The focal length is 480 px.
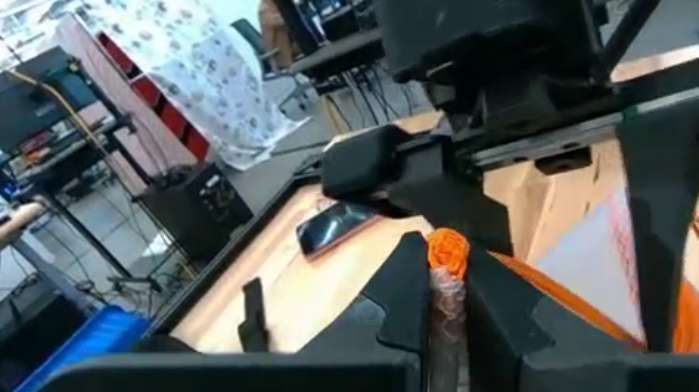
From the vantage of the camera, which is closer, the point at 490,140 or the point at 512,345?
the point at 512,345

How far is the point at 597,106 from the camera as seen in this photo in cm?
16.1

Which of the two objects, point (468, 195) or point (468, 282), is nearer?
point (468, 282)

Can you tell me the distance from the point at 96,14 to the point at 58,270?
1902 mm

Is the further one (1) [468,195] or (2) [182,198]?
(2) [182,198]

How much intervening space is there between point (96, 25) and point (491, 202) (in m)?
3.984

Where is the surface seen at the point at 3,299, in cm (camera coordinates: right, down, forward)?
(-170.7, 51.2, 255.6)

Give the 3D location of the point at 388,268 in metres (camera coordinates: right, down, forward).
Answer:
(0.007, 0.013, 0.085)

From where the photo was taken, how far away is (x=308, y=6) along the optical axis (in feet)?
3.851

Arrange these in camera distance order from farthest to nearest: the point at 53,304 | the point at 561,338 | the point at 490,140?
1. the point at 53,304
2. the point at 490,140
3. the point at 561,338

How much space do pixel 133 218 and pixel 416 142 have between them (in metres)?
3.732

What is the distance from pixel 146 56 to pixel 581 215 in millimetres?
3776

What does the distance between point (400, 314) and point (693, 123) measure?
0.123m

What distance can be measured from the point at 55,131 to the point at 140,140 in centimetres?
57.5

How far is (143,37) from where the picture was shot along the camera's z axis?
3.609m

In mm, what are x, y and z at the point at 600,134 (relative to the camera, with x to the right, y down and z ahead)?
(92, -22, 166)

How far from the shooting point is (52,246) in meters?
3.226

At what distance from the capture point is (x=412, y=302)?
71 millimetres

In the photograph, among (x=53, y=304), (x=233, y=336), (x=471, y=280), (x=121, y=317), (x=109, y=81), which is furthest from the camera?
(x=109, y=81)

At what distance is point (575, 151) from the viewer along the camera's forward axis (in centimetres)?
19.3

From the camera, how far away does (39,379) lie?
1.580 meters

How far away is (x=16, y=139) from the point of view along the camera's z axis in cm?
270.7

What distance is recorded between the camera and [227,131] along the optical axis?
13.123ft
